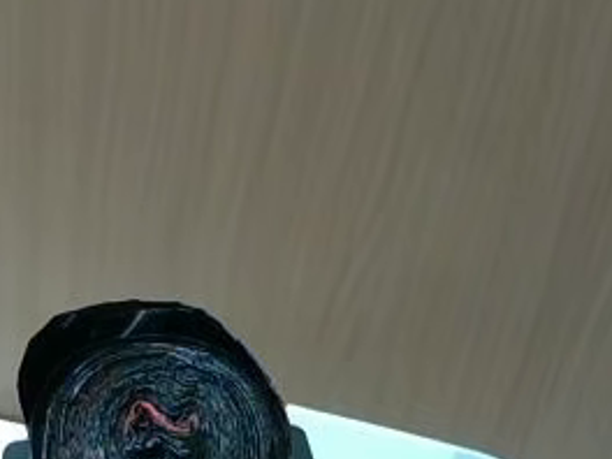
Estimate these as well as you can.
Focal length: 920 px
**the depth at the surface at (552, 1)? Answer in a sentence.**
It's roughly 0.385 metres from the lens.

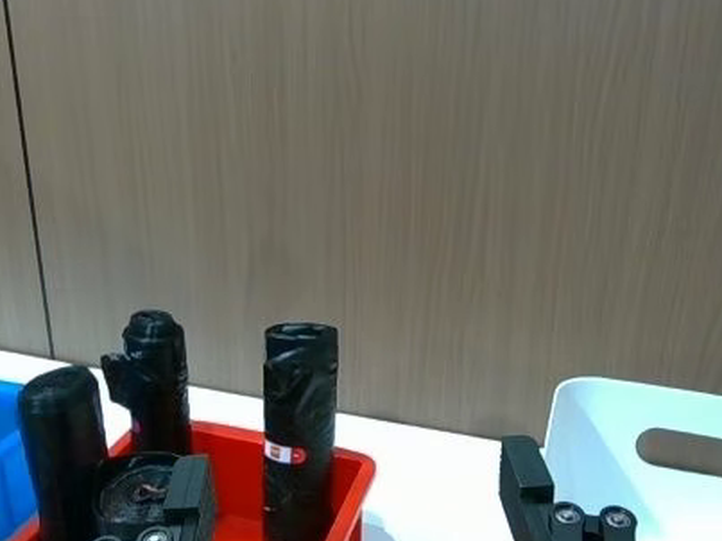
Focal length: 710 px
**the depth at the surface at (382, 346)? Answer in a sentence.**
It's roughly 0.632 metres from the lens.

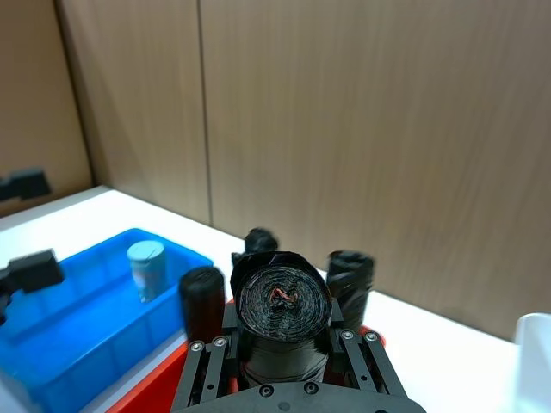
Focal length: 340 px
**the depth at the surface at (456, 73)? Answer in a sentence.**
It's roughly 0.376 metres from the lens.

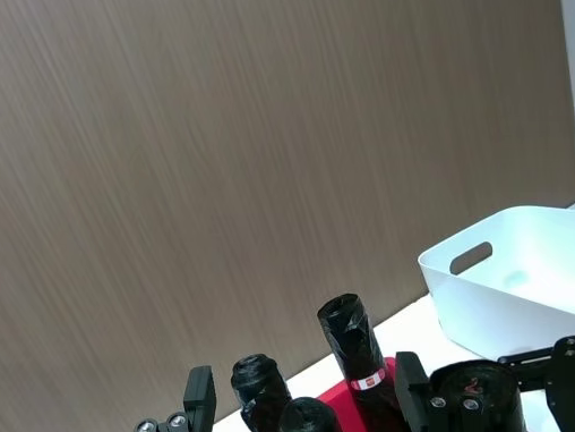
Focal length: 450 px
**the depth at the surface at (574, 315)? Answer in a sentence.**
It's roughly 0.378 metres from the lens.

